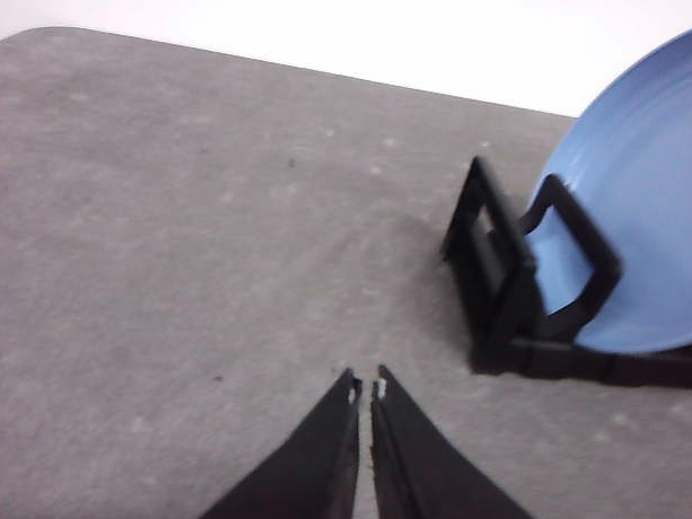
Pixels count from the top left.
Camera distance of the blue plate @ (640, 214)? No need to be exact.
32 cm.
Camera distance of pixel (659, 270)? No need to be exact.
28 cm.
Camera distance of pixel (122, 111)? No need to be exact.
49 cm.
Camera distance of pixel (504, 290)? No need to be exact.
26 cm.
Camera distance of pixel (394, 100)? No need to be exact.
64 cm.
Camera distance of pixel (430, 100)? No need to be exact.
67 cm.
